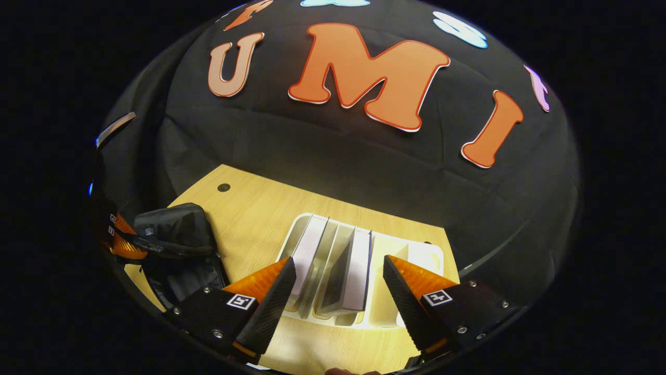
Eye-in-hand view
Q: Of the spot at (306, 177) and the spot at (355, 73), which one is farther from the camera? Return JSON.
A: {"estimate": "spot at (306, 177)"}
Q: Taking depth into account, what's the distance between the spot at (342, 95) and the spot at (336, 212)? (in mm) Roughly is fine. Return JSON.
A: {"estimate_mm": 425}
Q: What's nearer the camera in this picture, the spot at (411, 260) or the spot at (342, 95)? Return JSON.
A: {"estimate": "spot at (411, 260)"}
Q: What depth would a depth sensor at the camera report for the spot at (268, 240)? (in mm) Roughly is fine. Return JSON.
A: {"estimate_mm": 417}
